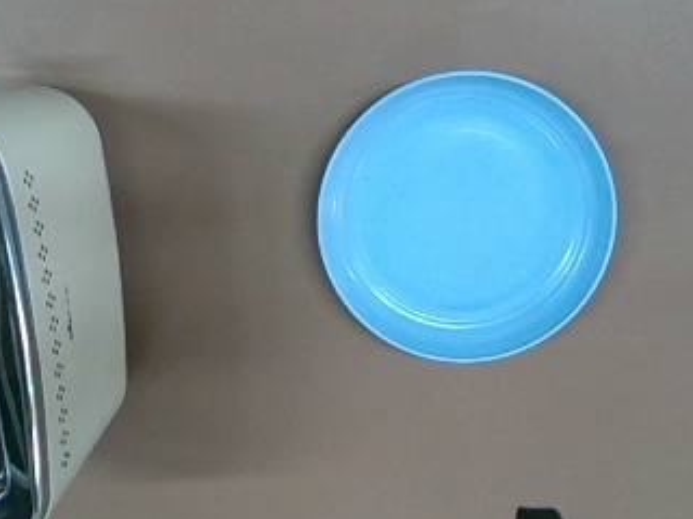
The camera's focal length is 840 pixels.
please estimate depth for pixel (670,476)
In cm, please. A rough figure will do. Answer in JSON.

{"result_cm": 63}

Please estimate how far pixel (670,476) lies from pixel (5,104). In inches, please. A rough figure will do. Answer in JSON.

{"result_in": 21}

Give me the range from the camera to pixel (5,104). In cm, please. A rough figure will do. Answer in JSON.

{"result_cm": 45}

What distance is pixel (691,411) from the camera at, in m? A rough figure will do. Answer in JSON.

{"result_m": 0.62}

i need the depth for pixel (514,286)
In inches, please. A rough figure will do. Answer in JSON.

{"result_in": 23}

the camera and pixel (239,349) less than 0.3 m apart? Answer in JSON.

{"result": false}

